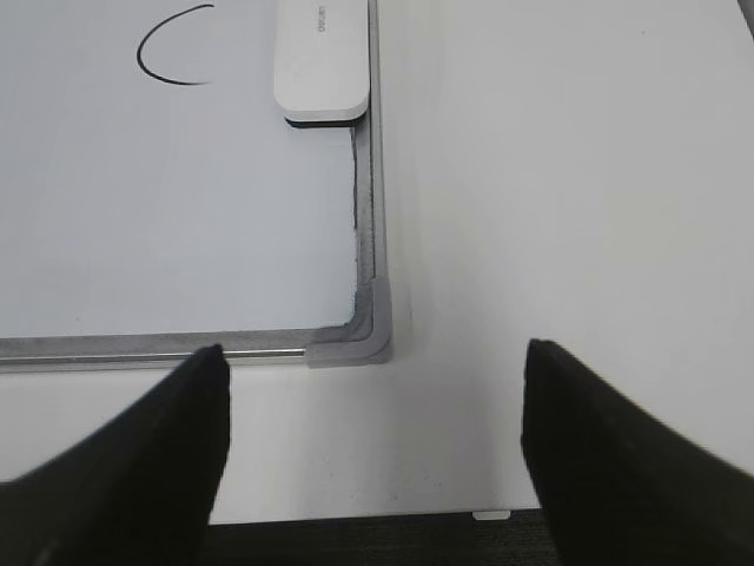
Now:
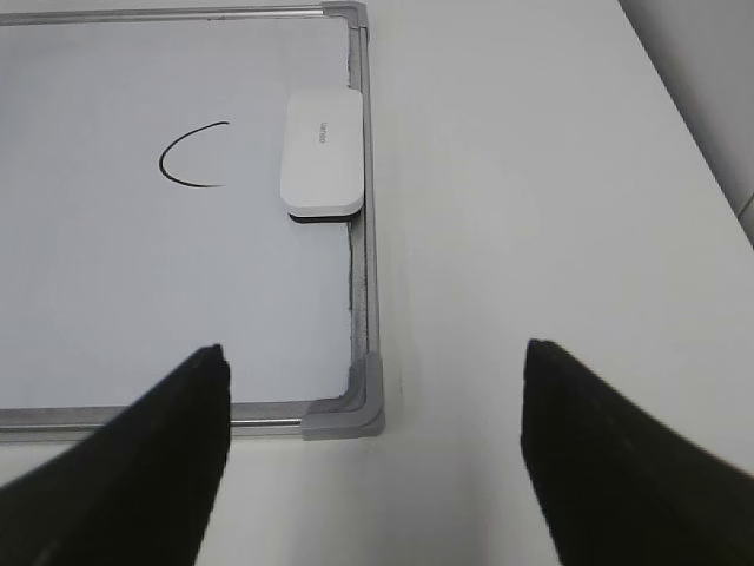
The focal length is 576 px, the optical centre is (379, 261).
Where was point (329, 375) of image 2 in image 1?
[333, 301]
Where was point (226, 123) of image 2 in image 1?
[211, 5]
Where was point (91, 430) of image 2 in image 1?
[85, 360]
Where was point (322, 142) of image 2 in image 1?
[320, 30]
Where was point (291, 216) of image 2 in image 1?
[287, 120]
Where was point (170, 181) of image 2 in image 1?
[150, 77]
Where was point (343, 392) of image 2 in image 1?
[349, 319]
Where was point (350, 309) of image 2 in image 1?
[355, 228]
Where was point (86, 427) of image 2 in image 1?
[79, 359]
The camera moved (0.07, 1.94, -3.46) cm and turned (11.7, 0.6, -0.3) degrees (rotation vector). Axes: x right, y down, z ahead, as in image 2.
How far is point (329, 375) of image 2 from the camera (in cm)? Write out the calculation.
In image 1: (333, 301)
Lens distortion: small
With the camera's turn undone = (333, 301) rotated by (-11.7, -0.6, 0.3) degrees = (325, 422)
Shift in y = 422 - 375 = 47 px
Pixels from centre = 422 - 261 = 161 px
Depth = (focal length × move down - pixels from centre × move ahead) / shift = (576 × 1.94 - 161 × (-3.46)) / 47 = (1117.44 - (-557.06)) / 47 = 1674.5 / 47 = 35.6 cm
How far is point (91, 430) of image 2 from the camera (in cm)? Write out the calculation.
In image 1: (85, 360)
Lens distortion: small
With the camera's turn undone = (85, 360) rotated by (-11.7, -0.6, 0.3) degrees = (59, 487)
Shift in y = 487 - 430 = 57 px
Pixels from centre = 487 - 261 = 226 px
Depth = (focal length × move down - pixels from centre × move ahead) / shift = (576 × 1.94 - 226 × (-3.46)) / 57 = (1117.44 - (-781.96)) / 57 = 1899.4 / 57 = 33.3 cm
